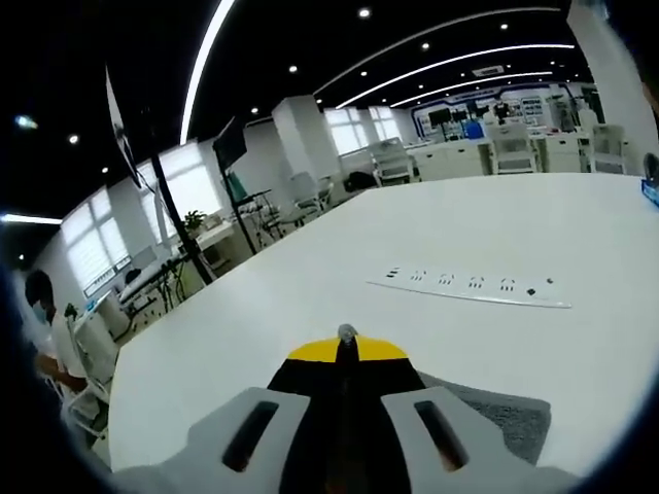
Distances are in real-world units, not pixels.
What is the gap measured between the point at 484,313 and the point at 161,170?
99.9cm

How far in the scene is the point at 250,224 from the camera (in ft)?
7.08

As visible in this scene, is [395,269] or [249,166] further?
[249,166]

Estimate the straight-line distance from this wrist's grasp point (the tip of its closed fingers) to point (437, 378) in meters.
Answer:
0.10

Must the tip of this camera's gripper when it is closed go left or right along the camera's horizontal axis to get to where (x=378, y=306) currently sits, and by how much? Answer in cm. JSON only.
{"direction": "right", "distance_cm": 3.6}

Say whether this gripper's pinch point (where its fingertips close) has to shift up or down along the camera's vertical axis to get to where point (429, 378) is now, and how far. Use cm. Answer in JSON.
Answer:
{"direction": "down", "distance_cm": 6.3}

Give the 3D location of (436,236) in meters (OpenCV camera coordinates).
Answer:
(0.175, -0.007, 0.377)

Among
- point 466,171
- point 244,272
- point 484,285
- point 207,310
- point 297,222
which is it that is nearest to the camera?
point 484,285

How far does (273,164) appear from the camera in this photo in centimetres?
478.7

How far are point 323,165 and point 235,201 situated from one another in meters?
2.97

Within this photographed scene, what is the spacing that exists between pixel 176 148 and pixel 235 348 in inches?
207.97

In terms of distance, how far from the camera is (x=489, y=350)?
5.65 inches

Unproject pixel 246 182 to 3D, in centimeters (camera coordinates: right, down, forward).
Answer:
(-211.0, -128.0, 444.0)

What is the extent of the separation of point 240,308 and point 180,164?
16.426ft

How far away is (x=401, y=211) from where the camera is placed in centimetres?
56.9

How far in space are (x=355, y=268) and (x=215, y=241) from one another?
74.60 inches

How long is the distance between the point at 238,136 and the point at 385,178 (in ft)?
6.08

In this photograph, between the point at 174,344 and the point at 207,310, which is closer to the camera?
the point at 174,344

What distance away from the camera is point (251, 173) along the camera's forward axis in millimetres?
4503

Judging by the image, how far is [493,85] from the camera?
3.98 meters

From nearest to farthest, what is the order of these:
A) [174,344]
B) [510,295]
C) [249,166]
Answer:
[510,295]
[174,344]
[249,166]

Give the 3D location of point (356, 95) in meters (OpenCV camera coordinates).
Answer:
(0.413, -3.826, 4.848)

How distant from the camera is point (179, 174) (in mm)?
3641

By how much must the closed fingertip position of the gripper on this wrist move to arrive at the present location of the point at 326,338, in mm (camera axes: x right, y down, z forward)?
(-28, 62, 114)

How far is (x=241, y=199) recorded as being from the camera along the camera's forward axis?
64.88 inches

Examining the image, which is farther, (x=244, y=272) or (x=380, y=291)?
(x=244, y=272)

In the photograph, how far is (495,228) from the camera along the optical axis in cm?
31.5
